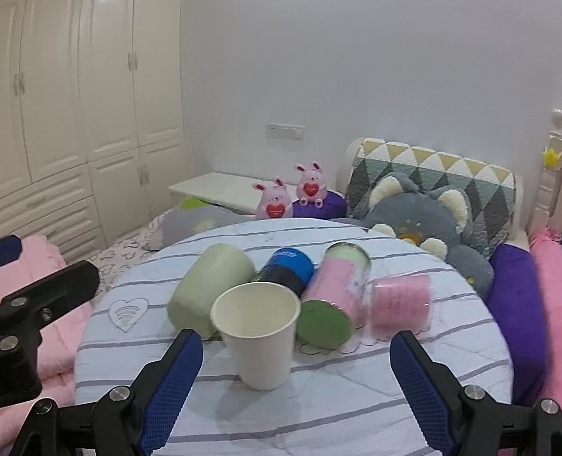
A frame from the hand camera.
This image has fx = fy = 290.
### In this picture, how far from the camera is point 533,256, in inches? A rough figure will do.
29 inches

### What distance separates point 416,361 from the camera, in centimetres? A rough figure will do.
8 centimetres

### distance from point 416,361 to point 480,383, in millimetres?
238 millimetres

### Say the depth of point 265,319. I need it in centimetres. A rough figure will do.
26 centimetres

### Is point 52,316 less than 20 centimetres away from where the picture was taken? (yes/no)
Yes

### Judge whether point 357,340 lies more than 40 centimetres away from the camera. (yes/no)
No

